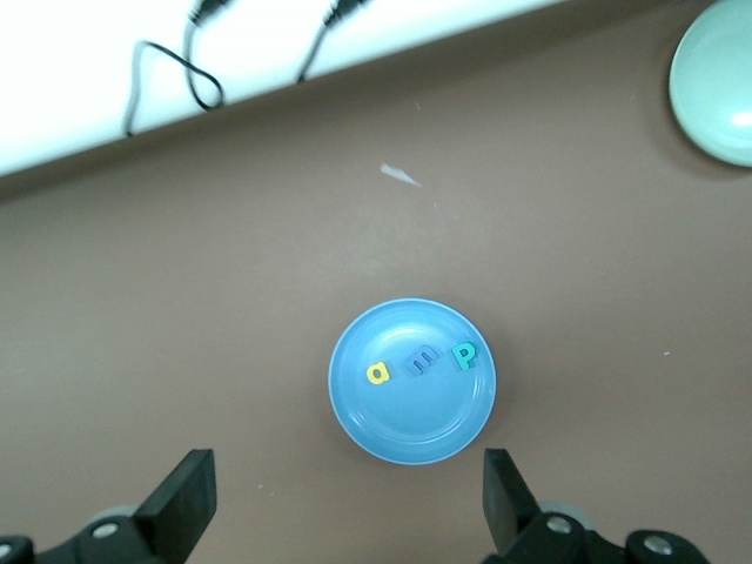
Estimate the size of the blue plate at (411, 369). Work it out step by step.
Real span ≈ 19.7 cm
Edge pixels: (329, 381), (495, 381)
Span in the image = 495 - 329 = 166 px
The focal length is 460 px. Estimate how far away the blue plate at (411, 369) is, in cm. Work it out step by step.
Distance = focal length × real span / span in the image = 460 × 19.7 / 166 = 54.6 cm
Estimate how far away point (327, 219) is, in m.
0.57
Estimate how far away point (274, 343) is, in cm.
57.2
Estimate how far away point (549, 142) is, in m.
0.55
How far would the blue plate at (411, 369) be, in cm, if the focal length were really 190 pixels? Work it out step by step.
Distance = focal length × real span / span in the image = 190 × 19.7 / 166 = 22.5 cm
